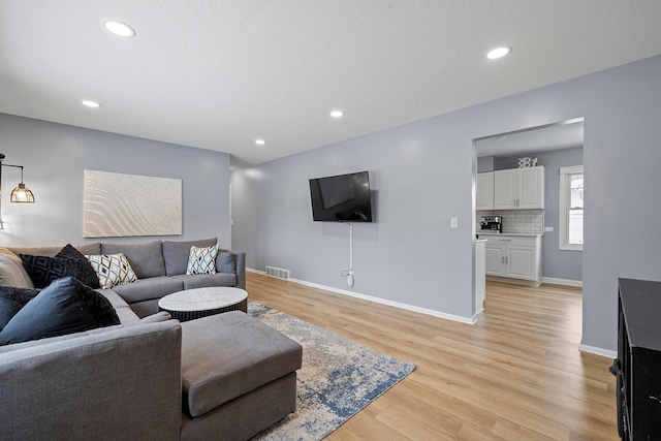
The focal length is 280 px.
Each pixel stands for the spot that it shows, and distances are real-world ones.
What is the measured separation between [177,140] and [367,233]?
337 centimetres

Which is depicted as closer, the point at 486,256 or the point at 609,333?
the point at 609,333

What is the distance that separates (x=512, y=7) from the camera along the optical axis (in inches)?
66.9

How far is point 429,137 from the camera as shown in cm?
359

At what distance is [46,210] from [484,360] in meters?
5.31

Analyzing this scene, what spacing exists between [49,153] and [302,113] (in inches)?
131

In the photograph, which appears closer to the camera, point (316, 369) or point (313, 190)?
point (316, 369)

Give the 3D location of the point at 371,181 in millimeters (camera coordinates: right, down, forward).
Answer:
(607, -584, 4219)

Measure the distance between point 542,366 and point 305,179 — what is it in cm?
416

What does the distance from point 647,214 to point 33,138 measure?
6.48 metres

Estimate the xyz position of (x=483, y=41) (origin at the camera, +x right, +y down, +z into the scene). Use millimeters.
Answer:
(1092, -1272, 2020)

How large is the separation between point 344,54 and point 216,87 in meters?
1.30

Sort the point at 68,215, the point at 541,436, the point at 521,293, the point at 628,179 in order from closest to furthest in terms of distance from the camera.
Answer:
the point at 541,436, the point at 628,179, the point at 68,215, the point at 521,293

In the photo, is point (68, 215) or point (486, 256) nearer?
point (68, 215)

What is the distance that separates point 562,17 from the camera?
5.83 ft

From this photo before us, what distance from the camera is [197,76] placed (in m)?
2.51

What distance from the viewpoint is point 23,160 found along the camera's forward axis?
11.5ft

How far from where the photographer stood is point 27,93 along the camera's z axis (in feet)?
9.27

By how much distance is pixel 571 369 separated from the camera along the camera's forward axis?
7.39ft

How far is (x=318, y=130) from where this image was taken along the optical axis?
160 inches

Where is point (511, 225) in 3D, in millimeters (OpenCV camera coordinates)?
(3656, 104, 5723)

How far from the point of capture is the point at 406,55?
2189 millimetres

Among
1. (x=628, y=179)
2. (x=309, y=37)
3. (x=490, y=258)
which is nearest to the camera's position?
(x=309, y=37)
